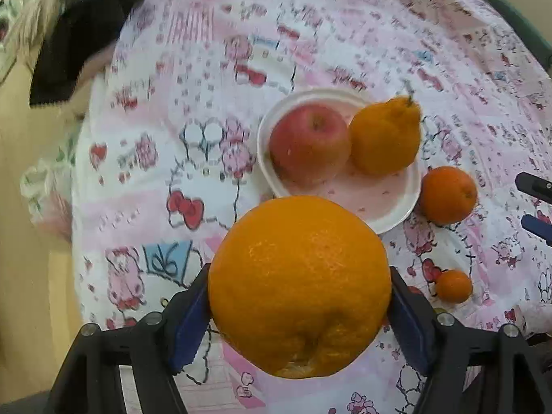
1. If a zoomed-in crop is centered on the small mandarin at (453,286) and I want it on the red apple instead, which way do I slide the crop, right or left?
left
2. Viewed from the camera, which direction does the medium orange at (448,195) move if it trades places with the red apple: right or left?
left
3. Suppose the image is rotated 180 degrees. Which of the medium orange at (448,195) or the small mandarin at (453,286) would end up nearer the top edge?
the small mandarin
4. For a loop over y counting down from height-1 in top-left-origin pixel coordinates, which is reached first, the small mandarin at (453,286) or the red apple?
the small mandarin
